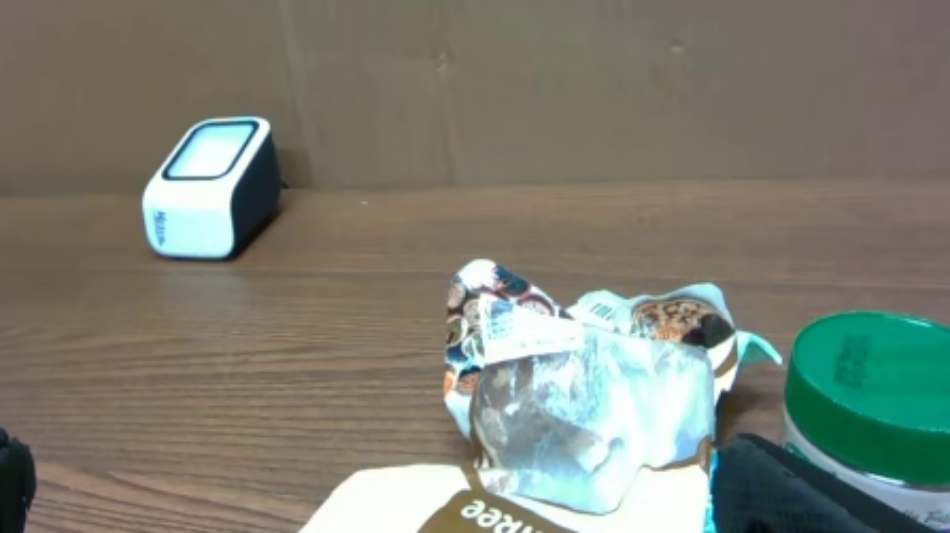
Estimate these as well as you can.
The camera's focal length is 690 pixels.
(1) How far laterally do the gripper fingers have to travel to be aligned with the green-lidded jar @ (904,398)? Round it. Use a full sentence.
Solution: The side-to-side move that centers the gripper on the green-lidded jar @ (904,398) is 7 inches to the right.
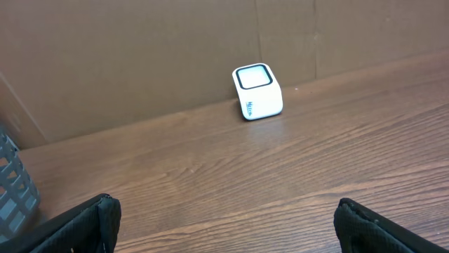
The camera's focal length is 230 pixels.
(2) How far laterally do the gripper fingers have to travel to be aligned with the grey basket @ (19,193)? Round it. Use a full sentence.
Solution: The side-to-side move that centers the gripper on the grey basket @ (19,193) is 11 inches to the left.
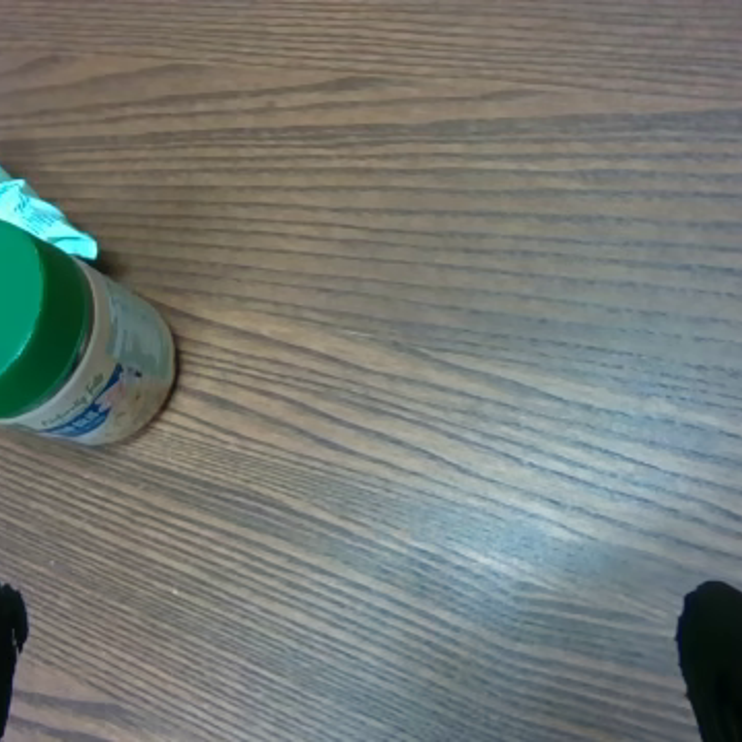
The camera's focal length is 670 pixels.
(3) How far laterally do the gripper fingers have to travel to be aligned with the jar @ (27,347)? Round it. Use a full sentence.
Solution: The side-to-side move that centers the gripper on the jar @ (27,347) is 4 inches to the left.
